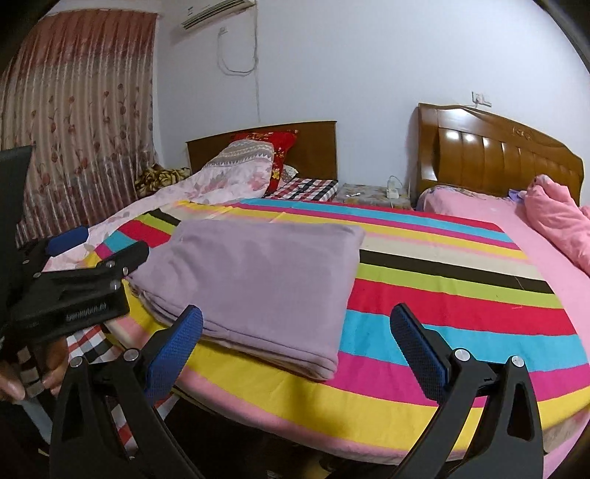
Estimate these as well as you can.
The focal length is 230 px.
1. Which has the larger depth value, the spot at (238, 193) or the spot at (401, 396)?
spot at (238, 193)
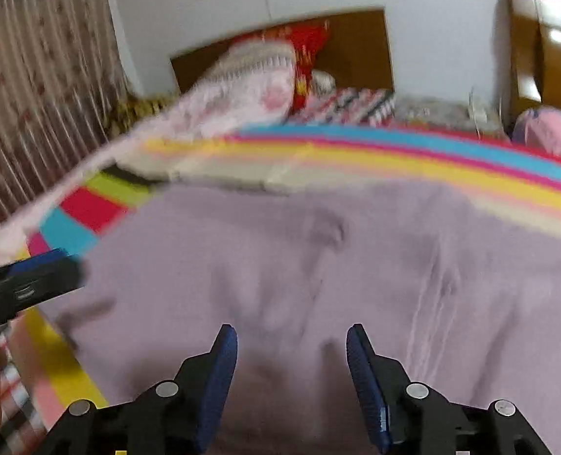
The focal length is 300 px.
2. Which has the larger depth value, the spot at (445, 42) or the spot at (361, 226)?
spot at (445, 42)
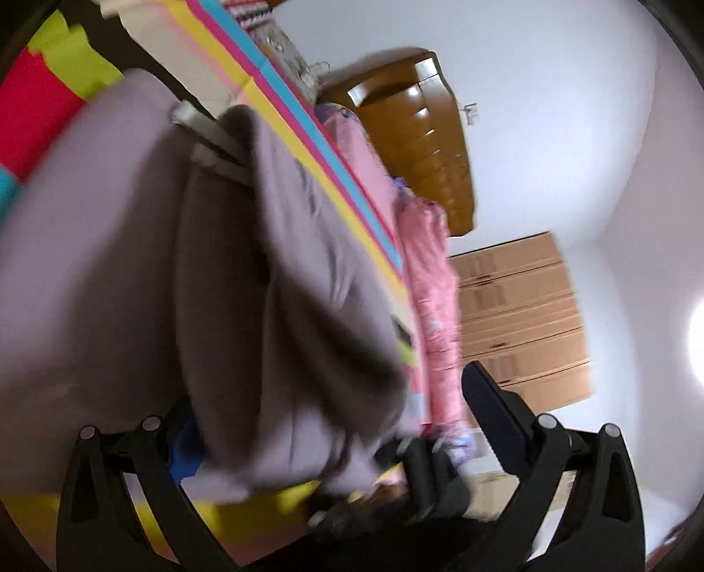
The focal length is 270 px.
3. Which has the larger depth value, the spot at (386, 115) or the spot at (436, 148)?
spot at (436, 148)
